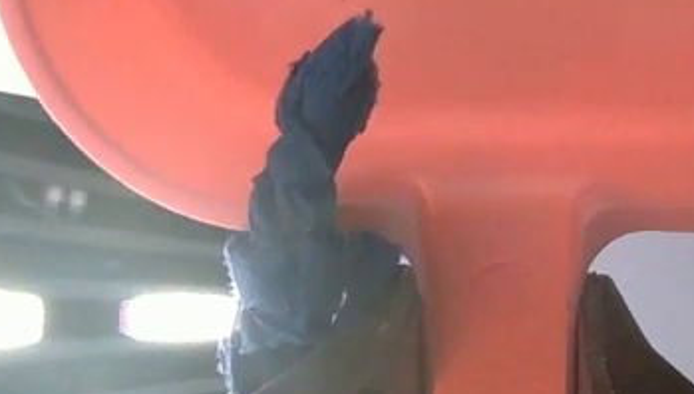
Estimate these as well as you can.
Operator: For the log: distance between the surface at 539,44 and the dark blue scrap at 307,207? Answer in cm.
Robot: 5.1 centimeters.
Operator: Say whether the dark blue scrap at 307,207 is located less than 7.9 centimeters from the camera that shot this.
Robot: No.
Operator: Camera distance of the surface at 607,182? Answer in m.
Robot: 0.129 meters.
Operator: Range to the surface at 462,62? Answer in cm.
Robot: 15.0 centimeters.
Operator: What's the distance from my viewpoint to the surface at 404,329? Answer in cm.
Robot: 11.0 centimeters.
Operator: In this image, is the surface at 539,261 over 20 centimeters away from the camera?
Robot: No.
